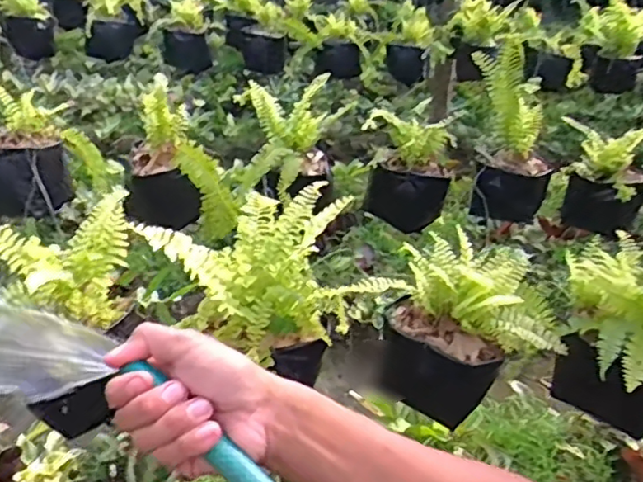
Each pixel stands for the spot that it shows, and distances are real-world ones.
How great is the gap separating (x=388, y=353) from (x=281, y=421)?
0.409m

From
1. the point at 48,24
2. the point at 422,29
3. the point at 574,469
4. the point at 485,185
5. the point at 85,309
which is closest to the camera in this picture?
the point at 85,309

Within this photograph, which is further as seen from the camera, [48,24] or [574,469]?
[48,24]

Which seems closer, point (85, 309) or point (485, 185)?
point (85, 309)

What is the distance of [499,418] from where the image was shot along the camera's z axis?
1681 millimetres

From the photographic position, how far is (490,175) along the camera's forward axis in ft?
4.112

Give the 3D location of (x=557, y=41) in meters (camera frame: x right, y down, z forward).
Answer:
(0.910, -0.767, 2.412)

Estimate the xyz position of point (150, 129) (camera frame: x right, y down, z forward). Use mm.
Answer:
(-306, -200, 1118)

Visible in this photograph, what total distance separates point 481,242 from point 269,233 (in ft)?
6.870

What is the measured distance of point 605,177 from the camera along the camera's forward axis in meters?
1.343

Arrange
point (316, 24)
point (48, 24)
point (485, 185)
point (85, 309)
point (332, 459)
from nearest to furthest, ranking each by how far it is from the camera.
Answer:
point (332, 459), point (85, 309), point (485, 185), point (48, 24), point (316, 24)

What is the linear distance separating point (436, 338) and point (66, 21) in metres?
2.165

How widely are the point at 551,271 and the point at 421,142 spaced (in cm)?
152.5

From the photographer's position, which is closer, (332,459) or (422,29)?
(332,459)

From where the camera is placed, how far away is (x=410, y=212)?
4.220ft

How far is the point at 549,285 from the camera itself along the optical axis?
2.263 meters

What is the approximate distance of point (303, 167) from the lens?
116.9 centimetres

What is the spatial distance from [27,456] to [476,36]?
6.433 ft

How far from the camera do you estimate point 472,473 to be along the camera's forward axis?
430 mm

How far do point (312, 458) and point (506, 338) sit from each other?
1.400 ft

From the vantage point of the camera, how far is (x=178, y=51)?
2.030 m

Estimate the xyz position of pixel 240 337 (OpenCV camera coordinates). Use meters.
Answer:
(-0.095, 0.112, 0.729)

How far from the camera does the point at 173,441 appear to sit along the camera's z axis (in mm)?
377
